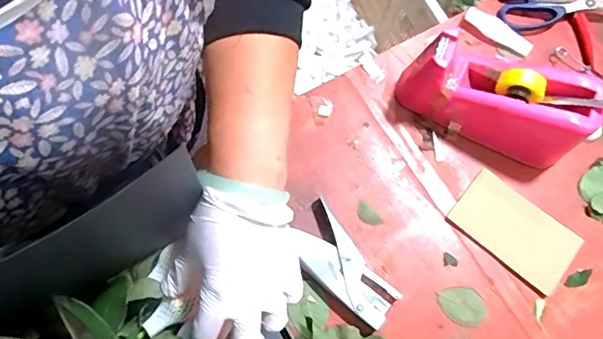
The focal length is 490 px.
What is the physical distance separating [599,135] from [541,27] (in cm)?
15.7

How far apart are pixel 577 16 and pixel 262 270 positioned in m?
0.530

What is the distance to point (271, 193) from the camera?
36.9 centimetres

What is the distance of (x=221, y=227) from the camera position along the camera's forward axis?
360 mm

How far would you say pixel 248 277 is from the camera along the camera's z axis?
1.225ft

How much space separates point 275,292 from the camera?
385 millimetres

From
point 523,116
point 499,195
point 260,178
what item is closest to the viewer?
point 260,178

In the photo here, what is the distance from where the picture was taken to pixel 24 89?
22.5 cm

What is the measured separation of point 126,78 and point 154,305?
0.227 meters

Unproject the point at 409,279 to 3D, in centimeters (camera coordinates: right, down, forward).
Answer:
(12.2, 12.3, 54.9)

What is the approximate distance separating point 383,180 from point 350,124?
3.11 inches

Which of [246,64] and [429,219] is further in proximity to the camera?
[429,219]

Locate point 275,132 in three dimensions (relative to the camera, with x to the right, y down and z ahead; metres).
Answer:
(-0.019, -0.028, 0.370)

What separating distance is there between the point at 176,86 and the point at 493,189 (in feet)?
1.286

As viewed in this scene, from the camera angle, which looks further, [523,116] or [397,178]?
[397,178]

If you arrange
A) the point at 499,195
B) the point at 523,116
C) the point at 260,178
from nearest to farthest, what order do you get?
the point at 260,178, the point at 523,116, the point at 499,195

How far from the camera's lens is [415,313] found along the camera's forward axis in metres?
0.537

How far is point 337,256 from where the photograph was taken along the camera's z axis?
52.8cm

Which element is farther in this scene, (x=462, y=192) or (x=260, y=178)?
(x=462, y=192)

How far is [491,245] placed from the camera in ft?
1.825

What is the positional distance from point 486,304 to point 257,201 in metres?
0.321

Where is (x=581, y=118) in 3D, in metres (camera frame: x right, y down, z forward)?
(0.285, -0.051, 0.497)

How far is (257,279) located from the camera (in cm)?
37.8
